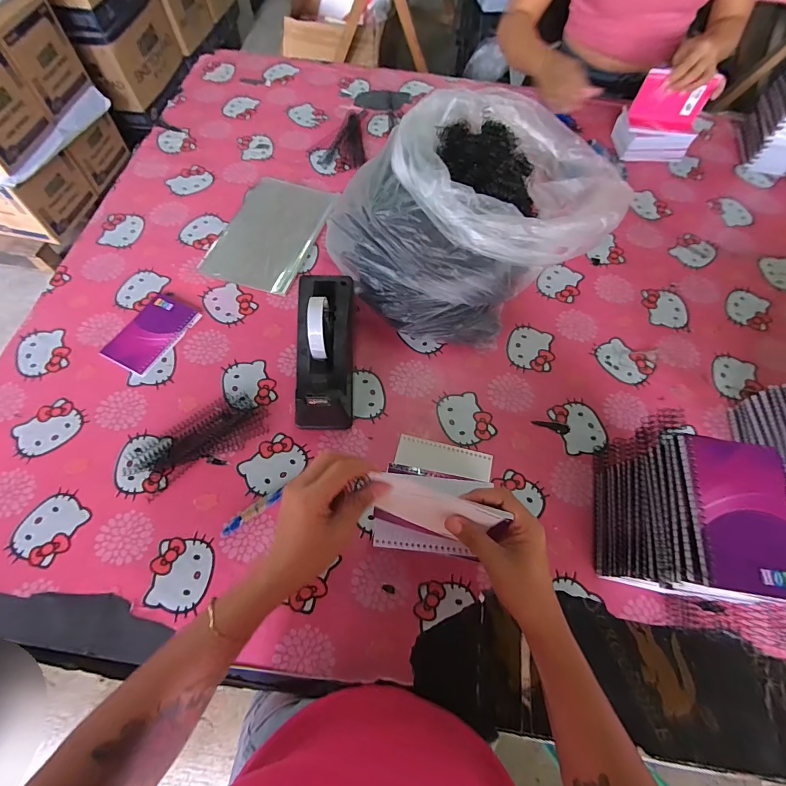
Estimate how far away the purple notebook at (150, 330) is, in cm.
62.3
